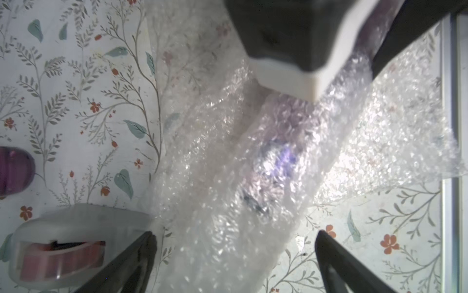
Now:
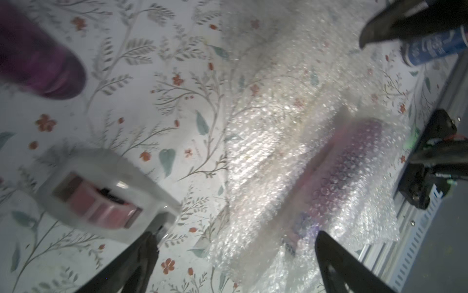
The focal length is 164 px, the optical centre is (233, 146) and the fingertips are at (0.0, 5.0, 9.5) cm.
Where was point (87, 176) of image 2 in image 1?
[33, 239]
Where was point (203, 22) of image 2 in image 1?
[88, 40]
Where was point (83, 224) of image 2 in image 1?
[40, 283]
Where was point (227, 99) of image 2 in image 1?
[146, 87]
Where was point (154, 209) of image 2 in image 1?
[117, 237]
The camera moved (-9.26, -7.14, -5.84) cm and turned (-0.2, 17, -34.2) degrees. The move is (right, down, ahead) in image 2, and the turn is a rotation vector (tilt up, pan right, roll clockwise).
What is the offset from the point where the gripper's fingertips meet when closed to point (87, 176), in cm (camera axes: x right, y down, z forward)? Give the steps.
Same point in image 1: (33, 239)
Lens distortion: small
Corrected for the turn = (33, 239) rotated by (0.2, -17, 34.2) degrees = (-209, 62)
Parallax in x = -209 − 87 = -296 px
Pixels from centre = -209 − 233 = -442 px
Depth = (focal length × move right − pixels from centre × move ahead) ÷ parallax = (164 × (-9.26) − (-442) × (-5.84)) ÷ (-296) = (-1518.64 − 2581.28) ÷ (-296) = -4099.92 ÷ (-296) = 13.9 cm
Right of the camera = (x − centre x) × depth ÷ focal length = (87 − 233) × 13.9 ÷ 164 = -12.4 cm
Down from the camera = (y − centre y) × depth ÷ focal length = (176 − 146) × 13.9 ÷ 164 = 2.5 cm
Offset = (right, down, depth) − fingertips = (-12.4, 2.5, 13.9) − (0.0, 5.0, 9.5) = (-12.4, -2.5, 4.4) cm
Would closing now pinch that exact spot? no
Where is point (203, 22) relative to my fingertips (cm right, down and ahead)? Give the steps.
Same point in image 1: (88, 40)
Lens distortion: small
Corrected for the turn = (88, 40) rotated by (0.2, -17, 34.2) degrees = (102, -92)
Parallax in y = -92 − 22 = -114 px
Pixels from centre = -92 − 146 = -238 px
Depth = (focal length × move down − pixels from centre × move ahead) ÷ parallax = (164 × (-7.14) − (-238) × (-5.84)) ÷ (-114) = (-1170.96 − 1389.92) ÷ (-114) = -2560.88 ÷ (-114) = 22.5 cm
Right of the camera ≈ -4.1 cm
Down from the camera ≈ -16.0 cm
Offset = (right, down, depth) − fingertips = (-4.1, -16.0, 22.5) − (0.0, 5.0, 9.5) = (-4.1, -21.0, 13.0) cm
Would closing now pinch that exact spot? no
